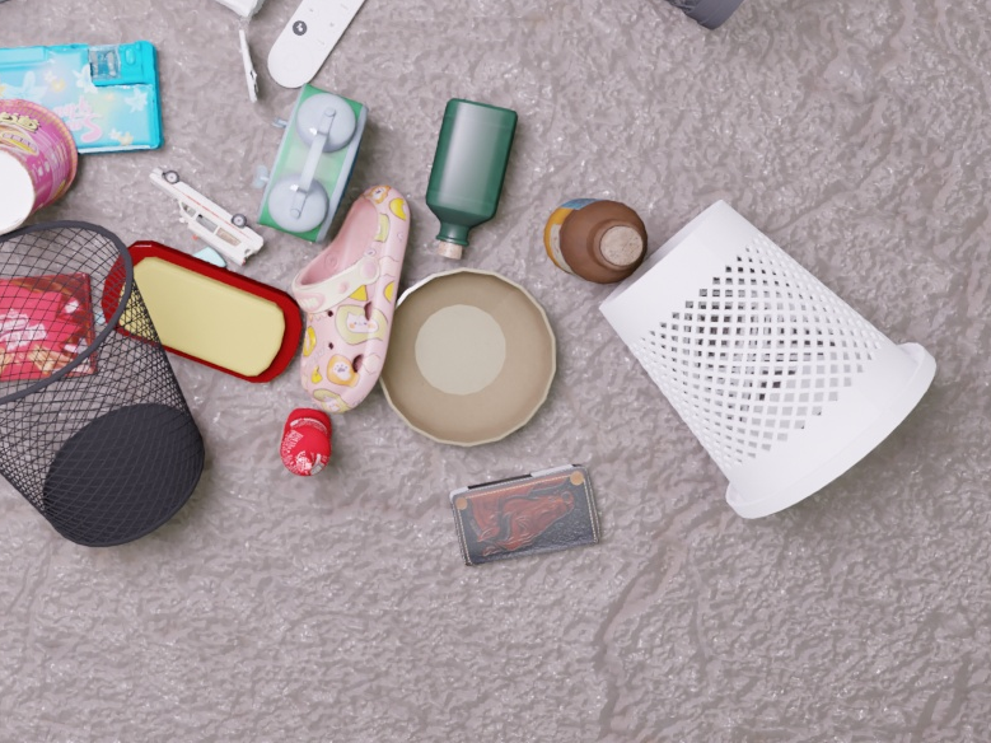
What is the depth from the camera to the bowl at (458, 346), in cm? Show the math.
Edges: (468, 268), (468, 447)
Real size parallel to the image plane ≈ 15.5 cm
Size in pixels = 447 - 268 = 179 px
Focal length ≈ 1170 px
Depth = focal length × real size / size in pixels = 1170 × 15.5 / 179 = 101.3 cm
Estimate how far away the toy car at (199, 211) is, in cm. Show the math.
Edges: (153, 168), (254, 255)
Real size parallel to the image plane ≈ 11.4 cm
Size in pixels = √((254 - 153)² + (255 - 168)²) = 133 px
Depth = focal length × real size / size in pixels = 1170 × 11.4 / 133 = 100.3 cm
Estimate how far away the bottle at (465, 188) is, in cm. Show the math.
Edges: (483, 103), (449, 258)
Real size parallel to the image plane ≈ 13.4 cm
Size in pixels = √((483 - 449)² + (258 - 103)²) = 159 px
Depth = focal length × real size / size in pixels = 1170 × 13.4 / 159 = 98.6 cm
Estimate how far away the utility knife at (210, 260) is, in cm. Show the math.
Edges: (103, 314), (224, 264)
Real size parallel to the image plane ≈ 11.4 cm
Size in pixels = √((224 - 103)² + (314 - 264)²) = 131 px
Depth = focal length × real size / size in pixels = 1170 × 11.4 / 131 = 101.8 cm
